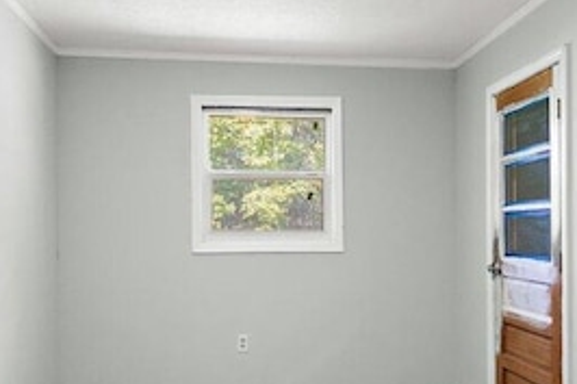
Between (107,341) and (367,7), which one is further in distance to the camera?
(107,341)

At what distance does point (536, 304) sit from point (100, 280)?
111 inches

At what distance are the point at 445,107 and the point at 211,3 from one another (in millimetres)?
2038

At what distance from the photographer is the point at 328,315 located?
4.71 metres

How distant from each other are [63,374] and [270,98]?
235 centimetres

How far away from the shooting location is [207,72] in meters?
4.69

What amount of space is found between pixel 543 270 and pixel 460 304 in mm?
1256

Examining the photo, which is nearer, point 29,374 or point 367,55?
point 29,374

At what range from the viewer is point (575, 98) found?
3154mm

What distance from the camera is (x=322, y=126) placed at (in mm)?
4854

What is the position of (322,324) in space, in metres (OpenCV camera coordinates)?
(0.25, 0.95, 4.70)

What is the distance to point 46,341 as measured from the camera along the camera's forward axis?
13.9ft

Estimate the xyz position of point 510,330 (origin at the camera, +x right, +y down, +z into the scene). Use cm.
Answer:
(133, 83, 389)

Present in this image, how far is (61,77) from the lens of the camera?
15.1 feet

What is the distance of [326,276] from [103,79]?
2.07 m

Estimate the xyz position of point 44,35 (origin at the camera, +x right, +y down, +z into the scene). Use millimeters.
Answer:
(-1521, -976, 4265)

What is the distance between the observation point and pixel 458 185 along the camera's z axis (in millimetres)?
4726

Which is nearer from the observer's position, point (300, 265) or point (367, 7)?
point (367, 7)

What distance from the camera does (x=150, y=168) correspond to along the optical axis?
4624 mm

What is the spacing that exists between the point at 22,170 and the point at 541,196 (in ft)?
9.46

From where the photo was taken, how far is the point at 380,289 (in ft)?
15.6
